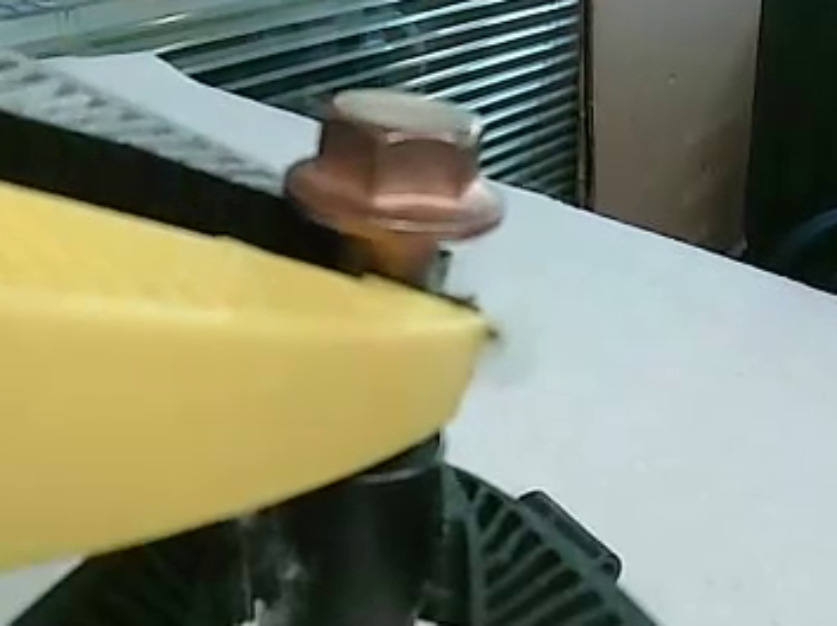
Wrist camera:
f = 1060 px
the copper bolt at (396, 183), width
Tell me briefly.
The copper bolt at (396, 183) is approximately 1.7cm in width.
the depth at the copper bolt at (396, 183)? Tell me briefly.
The camera is separated from the copper bolt at (396, 183) by 9.1cm.
